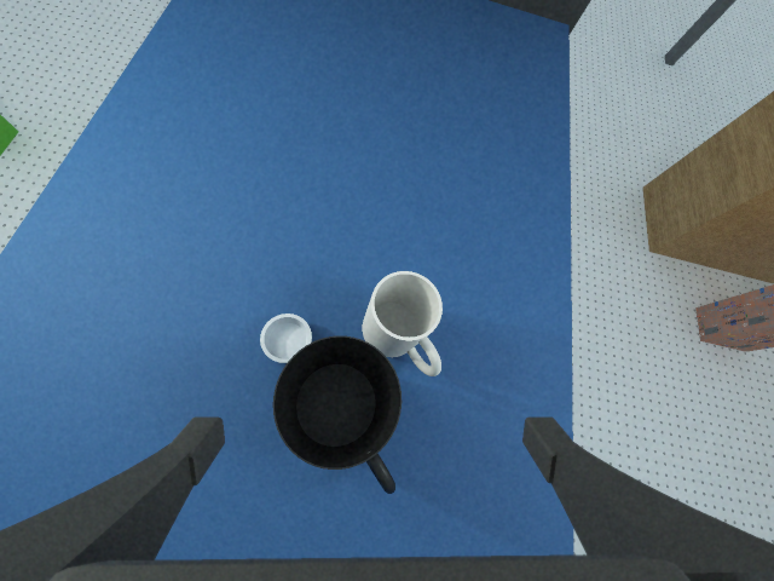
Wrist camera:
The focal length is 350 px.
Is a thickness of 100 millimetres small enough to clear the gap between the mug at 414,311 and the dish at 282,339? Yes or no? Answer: No.
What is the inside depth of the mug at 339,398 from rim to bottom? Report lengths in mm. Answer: Approximately 113 millimetres.
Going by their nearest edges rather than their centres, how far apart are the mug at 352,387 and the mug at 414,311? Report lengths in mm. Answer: Approximately 21 millimetres.
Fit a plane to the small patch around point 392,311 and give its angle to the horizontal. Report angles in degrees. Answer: Approximately 0 degrees.
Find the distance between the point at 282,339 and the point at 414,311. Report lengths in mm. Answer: Approximately 153 millimetres.
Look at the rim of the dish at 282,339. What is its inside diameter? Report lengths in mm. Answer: Approximately 45 millimetres.
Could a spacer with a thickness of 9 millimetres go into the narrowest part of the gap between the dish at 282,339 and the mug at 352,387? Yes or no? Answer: Yes.
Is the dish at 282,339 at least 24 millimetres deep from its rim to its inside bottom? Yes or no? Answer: No.
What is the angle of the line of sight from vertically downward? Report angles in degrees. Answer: Approximately 22 degrees.
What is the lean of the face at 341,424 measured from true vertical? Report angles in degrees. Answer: Approximately 90 degrees.
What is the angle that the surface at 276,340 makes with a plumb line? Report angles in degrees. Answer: Approximately 88 degrees.
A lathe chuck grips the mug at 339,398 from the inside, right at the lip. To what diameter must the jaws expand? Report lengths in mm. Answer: Approximately 96 millimetres.
